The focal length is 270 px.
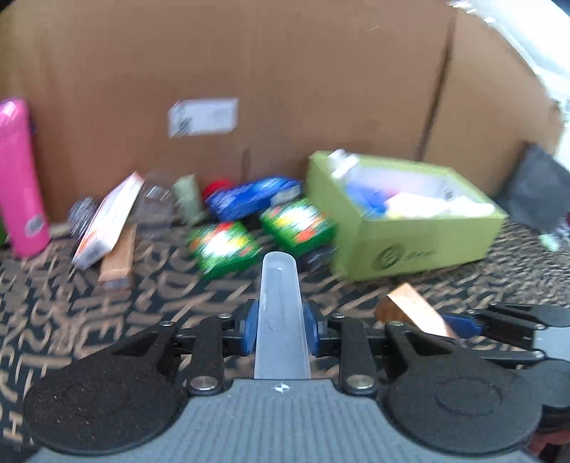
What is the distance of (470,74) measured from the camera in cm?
35.1

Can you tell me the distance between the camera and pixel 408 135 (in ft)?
1.356

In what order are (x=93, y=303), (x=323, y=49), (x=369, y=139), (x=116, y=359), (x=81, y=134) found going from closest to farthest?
(x=116, y=359), (x=93, y=303), (x=81, y=134), (x=323, y=49), (x=369, y=139)

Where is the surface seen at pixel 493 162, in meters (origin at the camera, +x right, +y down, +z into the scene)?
(0.570, -0.215, 0.535)

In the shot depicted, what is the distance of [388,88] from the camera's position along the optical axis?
1.129ft

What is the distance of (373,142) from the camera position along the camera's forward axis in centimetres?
40.1

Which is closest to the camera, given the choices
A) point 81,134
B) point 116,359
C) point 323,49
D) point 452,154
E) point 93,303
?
point 116,359

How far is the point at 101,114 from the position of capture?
0.241m

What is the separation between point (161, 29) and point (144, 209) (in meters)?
0.215

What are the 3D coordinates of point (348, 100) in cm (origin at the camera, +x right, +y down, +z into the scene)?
(9.3, -20.4, 34.1)

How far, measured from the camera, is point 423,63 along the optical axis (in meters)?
0.326

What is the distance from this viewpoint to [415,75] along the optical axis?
0.339 m

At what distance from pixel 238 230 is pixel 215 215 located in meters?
0.042

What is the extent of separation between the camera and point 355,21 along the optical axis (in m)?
0.261

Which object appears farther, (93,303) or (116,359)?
(93,303)

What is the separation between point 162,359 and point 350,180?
32.4 cm

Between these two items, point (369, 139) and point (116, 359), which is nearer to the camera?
point (116, 359)

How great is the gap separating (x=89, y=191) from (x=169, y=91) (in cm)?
17.3

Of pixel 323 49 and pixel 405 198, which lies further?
pixel 405 198

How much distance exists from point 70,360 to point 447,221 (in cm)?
40.1

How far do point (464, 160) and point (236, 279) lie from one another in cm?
56.5

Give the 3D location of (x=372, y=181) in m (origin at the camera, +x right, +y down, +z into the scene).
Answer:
(0.138, -0.093, 0.392)

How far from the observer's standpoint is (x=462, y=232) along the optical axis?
0.286 m
